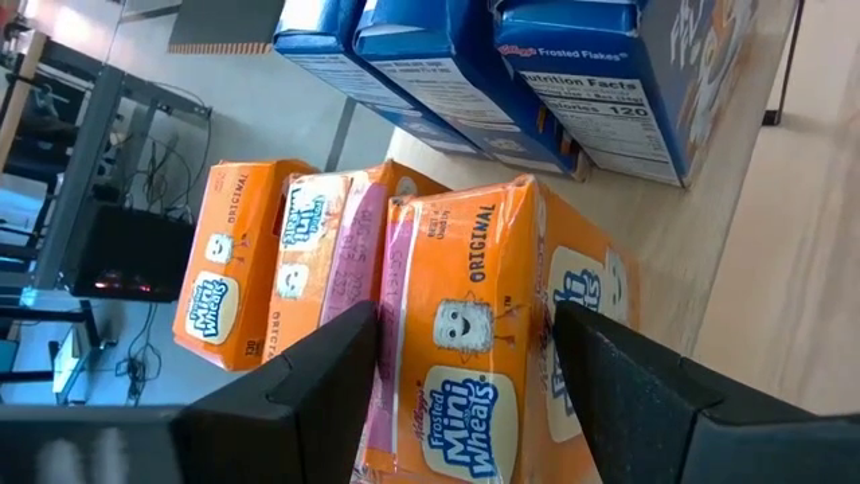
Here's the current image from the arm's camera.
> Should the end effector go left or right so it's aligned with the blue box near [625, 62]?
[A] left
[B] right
[B] right
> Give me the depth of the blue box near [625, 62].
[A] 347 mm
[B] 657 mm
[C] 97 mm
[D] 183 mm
[C] 97 mm
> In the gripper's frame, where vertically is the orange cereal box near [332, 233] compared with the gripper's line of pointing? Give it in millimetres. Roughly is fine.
up 18 mm
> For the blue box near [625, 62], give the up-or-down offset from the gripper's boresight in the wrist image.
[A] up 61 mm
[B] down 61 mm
[A] up 61 mm
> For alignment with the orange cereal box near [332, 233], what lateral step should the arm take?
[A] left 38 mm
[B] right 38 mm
[A] left 38 mm
